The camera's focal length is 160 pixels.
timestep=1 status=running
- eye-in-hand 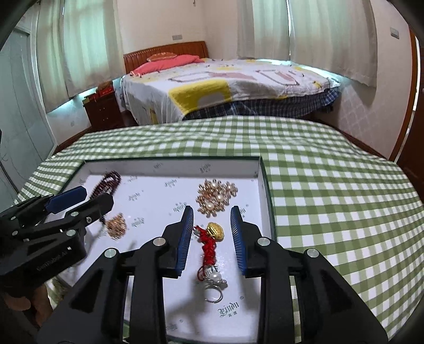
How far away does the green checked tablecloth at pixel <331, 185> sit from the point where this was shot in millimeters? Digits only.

204

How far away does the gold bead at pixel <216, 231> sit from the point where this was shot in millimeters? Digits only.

165

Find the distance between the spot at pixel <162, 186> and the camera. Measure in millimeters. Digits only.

234

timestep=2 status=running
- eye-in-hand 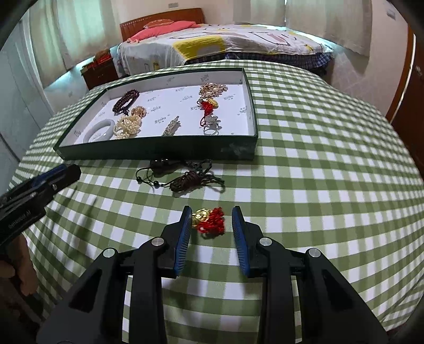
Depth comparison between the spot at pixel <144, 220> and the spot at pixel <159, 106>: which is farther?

spot at pixel <159, 106>

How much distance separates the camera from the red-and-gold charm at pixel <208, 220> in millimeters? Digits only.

131

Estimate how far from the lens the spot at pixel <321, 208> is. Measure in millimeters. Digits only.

133

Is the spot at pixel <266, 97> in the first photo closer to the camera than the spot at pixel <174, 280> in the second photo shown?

No.

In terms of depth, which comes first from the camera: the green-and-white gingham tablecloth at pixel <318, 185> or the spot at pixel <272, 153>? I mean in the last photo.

green-and-white gingham tablecloth at pixel <318, 185>

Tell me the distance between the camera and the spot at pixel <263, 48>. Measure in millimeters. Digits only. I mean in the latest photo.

633

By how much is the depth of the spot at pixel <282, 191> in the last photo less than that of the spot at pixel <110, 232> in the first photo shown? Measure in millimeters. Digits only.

23

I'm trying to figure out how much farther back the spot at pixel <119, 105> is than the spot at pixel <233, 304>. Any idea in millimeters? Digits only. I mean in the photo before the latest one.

1846

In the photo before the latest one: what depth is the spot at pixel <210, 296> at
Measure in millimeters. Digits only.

118

